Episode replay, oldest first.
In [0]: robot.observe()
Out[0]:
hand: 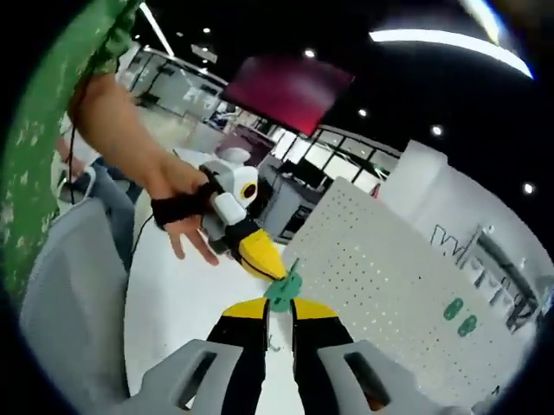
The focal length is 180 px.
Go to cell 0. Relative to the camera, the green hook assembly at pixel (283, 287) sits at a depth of 15.4 cm.
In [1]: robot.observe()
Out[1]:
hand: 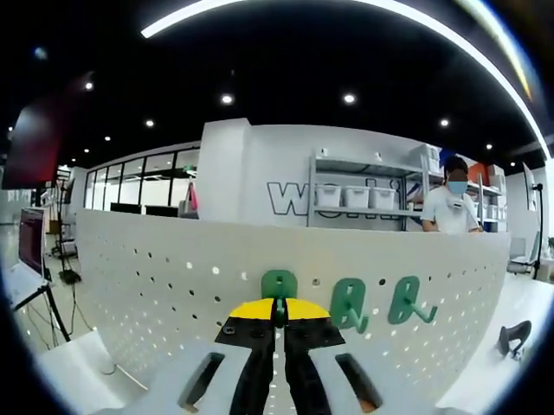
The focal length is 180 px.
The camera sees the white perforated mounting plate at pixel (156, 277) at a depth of 14.2 cm.
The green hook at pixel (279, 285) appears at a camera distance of 12.3 cm.
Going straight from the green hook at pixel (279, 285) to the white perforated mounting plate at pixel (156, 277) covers 12.2 cm.
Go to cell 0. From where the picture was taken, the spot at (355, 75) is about 48.8 cm away.
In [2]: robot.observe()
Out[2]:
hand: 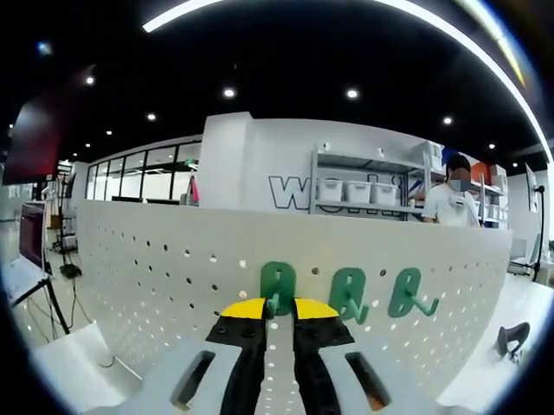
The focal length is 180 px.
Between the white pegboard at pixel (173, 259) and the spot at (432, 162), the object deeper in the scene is the spot at (432, 162).
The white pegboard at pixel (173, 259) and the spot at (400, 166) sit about 254.5 cm from each other.
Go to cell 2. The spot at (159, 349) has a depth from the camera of 15.0 cm.
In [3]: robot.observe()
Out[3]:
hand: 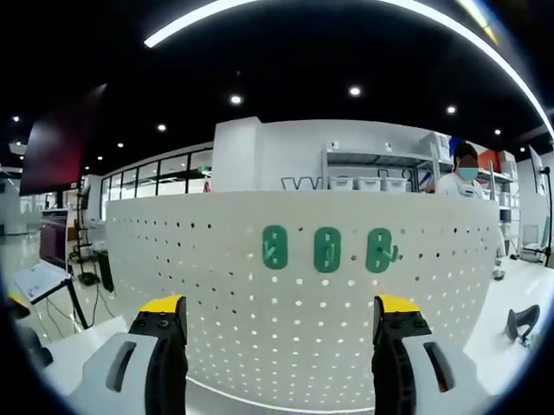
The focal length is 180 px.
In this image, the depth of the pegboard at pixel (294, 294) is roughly 17.6 cm.
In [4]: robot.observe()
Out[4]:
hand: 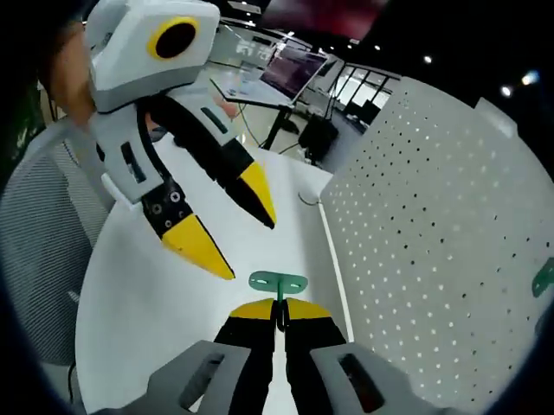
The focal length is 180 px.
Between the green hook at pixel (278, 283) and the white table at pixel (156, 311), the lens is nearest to the green hook.
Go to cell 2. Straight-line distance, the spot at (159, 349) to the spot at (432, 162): 287.1 cm.
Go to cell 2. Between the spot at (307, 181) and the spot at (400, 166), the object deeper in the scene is the spot at (307, 181).
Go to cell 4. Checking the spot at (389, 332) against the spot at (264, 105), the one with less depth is the spot at (389, 332).
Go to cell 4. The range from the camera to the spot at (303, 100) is 402.2 cm.
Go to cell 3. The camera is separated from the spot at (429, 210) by 14.2 cm.
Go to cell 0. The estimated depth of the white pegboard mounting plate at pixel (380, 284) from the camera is 31.5 cm.
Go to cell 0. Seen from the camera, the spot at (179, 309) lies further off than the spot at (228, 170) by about 7.4 cm.
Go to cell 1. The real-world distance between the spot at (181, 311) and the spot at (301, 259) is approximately 12.5 cm.
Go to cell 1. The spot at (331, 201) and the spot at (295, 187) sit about 72.6 cm from each other.
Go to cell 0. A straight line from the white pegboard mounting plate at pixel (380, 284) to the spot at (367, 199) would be 20.1 cm long.
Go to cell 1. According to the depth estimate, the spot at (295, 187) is 255.2 cm from the camera.
